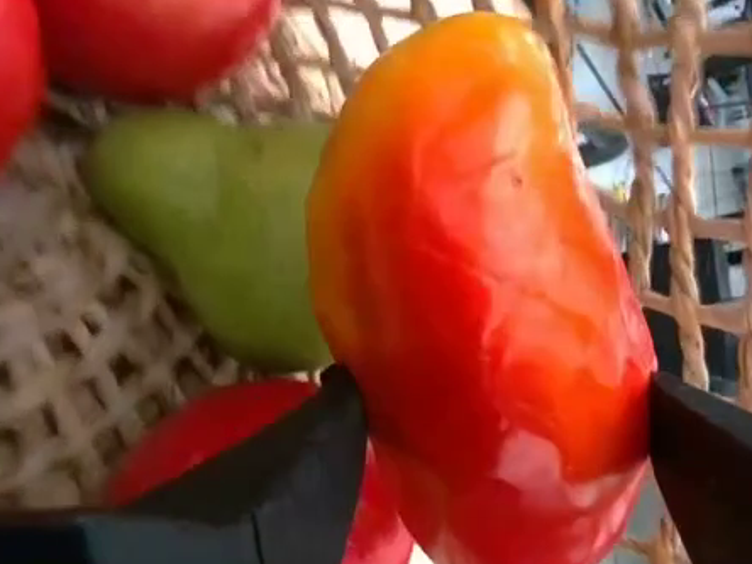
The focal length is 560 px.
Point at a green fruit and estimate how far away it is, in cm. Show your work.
Pixel: (202, 219)
Edge pixels: (207, 115), (208, 334)
Span in pixels = sqrt((208 - 207)**2 + (334 - 115)**2) = 219 px
Physical span ~ 6.6 cm
Distance from the camera = focal length * physical span / span in pixels = 560 * 6.6 / 219 = 16.9 cm
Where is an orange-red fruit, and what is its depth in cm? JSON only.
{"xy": [481, 295], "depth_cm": 8.4}
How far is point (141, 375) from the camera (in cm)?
16.7
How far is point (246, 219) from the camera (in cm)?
15.6
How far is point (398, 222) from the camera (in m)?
0.084
